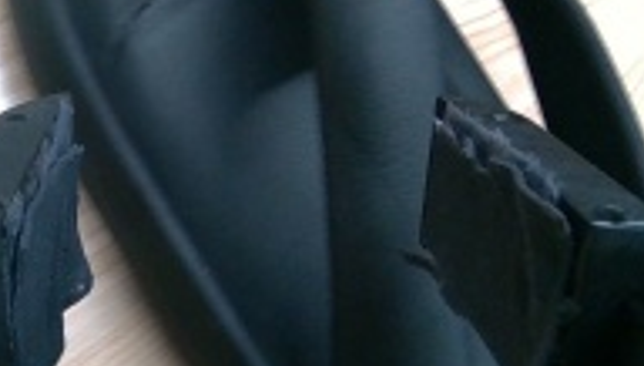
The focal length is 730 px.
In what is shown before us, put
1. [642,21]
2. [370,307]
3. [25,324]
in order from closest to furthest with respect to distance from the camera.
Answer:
[25,324]
[370,307]
[642,21]

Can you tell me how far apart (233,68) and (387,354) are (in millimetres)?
77

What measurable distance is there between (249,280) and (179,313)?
17mm

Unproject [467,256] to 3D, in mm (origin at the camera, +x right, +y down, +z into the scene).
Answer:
(18, 10, 102)

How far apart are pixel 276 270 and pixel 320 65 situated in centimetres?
4.4

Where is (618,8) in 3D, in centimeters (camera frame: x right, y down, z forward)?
(10.6, -6.4, 28.7)

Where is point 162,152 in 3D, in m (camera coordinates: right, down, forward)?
(-0.034, -0.006, 0.153)

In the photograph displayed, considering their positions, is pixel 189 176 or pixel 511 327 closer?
pixel 511 327

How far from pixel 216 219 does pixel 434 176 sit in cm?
5.8

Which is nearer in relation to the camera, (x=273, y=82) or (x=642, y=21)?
(x=273, y=82)

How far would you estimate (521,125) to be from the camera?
10.2 cm

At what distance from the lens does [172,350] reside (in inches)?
6.45

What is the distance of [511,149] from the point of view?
94mm

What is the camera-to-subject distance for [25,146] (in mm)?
84

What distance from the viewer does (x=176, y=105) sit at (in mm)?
162

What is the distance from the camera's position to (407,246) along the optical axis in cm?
14.1

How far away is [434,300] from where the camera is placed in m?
0.14

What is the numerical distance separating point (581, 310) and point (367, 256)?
2.43 inches

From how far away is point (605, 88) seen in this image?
18.3cm

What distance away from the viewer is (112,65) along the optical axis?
0.15 meters

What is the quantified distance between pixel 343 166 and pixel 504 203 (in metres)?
0.05

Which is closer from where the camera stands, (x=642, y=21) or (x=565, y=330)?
(x=565, y=330)

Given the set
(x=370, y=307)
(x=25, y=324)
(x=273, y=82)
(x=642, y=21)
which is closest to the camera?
(x=25, y=324)
